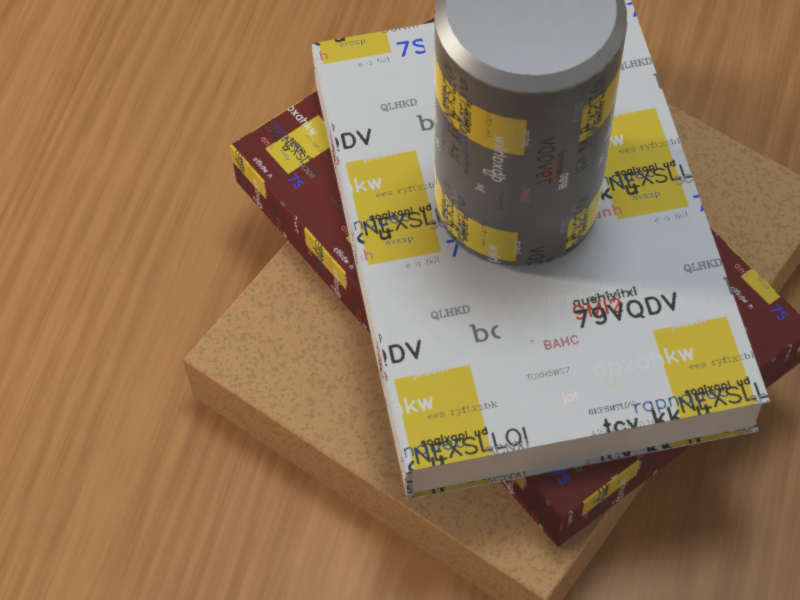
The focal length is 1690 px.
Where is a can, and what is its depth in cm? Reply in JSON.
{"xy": [523, 122], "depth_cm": 57.8}
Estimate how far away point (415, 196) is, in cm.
68.4
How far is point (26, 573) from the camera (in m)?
0.705
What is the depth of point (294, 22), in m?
0.847
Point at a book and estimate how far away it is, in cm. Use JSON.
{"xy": [545, 332], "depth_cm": 65.2}
